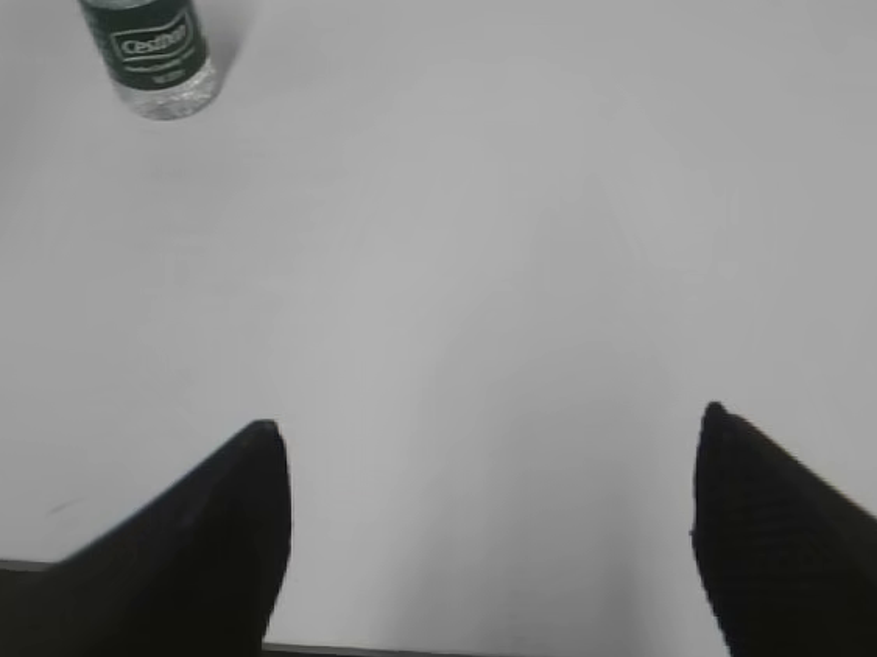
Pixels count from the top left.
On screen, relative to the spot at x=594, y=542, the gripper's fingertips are higher.
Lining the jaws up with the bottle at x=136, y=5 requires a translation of 17.6 centimeters to the left and 5.1 centimeters up.
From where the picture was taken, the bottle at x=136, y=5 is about 39.4 centimeters away.
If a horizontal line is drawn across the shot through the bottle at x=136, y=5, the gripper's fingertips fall below it.
